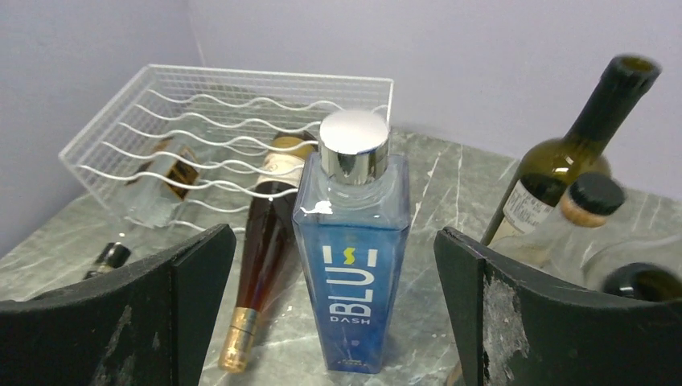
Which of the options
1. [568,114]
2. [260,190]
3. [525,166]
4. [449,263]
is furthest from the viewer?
[568,114]

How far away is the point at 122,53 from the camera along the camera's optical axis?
581 mm

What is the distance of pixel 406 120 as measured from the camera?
0.639 metres

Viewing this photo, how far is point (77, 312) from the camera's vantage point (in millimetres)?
65

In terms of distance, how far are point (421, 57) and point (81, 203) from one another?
0.579m

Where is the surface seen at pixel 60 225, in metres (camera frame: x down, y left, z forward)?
(0.051, 0.427, 0.514)

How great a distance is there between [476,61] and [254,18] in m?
0.395

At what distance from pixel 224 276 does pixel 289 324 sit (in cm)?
29.9

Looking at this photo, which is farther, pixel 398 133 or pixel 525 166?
pixel 398 133

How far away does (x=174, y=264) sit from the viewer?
10.1cm

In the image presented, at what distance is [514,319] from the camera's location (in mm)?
79

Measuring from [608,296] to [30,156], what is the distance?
2.192 feet

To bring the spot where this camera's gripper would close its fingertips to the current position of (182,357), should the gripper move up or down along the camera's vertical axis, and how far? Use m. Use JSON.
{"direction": "down", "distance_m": 0.032}

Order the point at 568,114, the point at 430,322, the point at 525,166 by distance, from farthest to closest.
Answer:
1. the point at 568,114
2. the point at 430,322
3. the point at 525,166

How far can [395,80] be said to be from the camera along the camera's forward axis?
594 millimetres

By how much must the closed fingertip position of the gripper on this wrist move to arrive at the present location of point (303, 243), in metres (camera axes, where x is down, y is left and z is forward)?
(0.010, 0.018, 0.041)

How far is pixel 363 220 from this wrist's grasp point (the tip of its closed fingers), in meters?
0.029

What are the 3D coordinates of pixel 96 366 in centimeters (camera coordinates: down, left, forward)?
(3.6, 5.1, 7.0)

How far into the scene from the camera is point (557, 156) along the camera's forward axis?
294mm

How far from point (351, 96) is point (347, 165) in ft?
1.697

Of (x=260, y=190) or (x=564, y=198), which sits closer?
(x=564, y=198)

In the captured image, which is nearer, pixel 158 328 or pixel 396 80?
pixel 158 328

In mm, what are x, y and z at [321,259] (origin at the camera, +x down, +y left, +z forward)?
(39, 15, 198)

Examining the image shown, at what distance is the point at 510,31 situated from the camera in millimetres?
470

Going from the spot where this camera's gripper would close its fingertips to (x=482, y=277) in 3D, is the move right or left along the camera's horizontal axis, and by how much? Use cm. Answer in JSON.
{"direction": "right", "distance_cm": 4.4}

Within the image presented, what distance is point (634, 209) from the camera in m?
0.516

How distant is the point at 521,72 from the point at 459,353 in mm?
491
